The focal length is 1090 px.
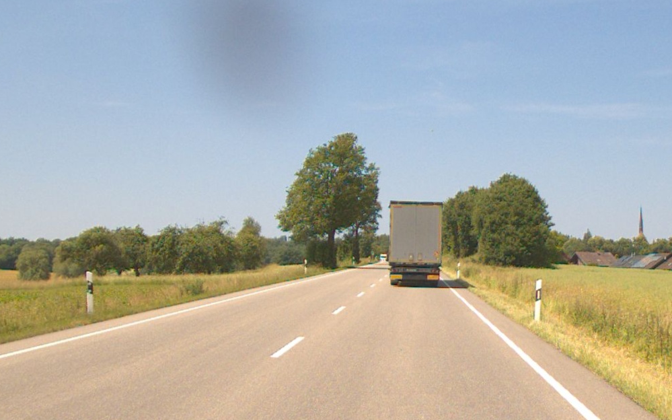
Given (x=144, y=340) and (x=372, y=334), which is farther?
(x=372, y=334)

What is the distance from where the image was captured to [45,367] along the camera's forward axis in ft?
49.2

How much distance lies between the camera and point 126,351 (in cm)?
1739

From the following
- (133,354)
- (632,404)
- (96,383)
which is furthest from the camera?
(133,354)

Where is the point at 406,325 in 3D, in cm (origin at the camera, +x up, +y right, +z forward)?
(-244, 156, 2398)

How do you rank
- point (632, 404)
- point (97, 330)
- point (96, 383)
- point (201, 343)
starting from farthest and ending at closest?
point (97, 330) → point (201, 343) → point (96, 383) → point (632, 404)

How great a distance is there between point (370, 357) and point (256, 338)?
3.95 meters

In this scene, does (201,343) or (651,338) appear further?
(651,338)

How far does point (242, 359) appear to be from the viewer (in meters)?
16.1

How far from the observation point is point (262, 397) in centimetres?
1179

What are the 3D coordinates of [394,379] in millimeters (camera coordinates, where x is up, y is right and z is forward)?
(-2013, 727, 13445)

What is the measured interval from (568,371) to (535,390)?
219cm

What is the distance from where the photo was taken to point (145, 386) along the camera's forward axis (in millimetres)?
12839

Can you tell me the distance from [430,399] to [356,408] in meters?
1.11

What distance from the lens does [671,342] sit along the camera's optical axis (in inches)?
722

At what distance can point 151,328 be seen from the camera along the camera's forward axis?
2251 cm

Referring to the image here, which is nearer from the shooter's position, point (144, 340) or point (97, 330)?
point (144, 340)

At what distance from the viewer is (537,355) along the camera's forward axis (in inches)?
662

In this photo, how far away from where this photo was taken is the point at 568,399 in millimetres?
11547

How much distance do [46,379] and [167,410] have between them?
11.2ft

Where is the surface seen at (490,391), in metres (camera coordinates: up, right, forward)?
(-1.99, 1.77, 12.31)

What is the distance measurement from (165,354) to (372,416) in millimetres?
7072

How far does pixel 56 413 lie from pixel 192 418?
142 cm
